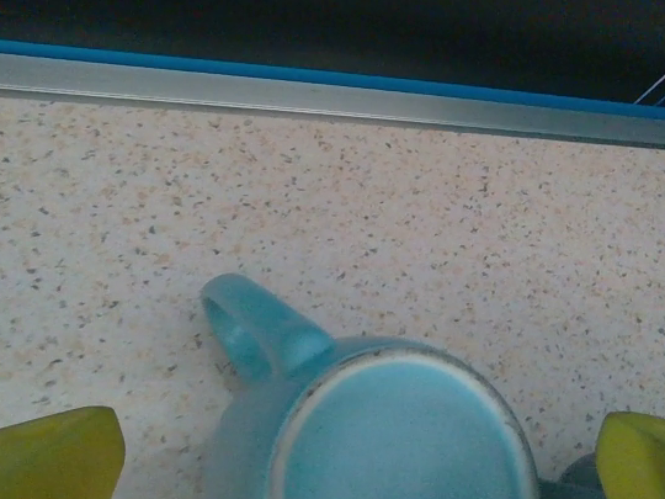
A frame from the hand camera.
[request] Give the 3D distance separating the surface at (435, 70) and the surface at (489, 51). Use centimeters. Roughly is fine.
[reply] 3 centimeters.
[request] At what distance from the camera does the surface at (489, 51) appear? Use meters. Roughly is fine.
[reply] 0.28 meters.
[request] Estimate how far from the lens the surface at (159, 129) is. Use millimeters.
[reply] 229 millimeters.
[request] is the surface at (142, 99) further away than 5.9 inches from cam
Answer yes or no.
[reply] Yes.
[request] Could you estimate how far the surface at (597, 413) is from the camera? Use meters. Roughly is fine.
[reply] 0.22 meters.
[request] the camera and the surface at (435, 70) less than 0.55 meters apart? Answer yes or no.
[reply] Yes.
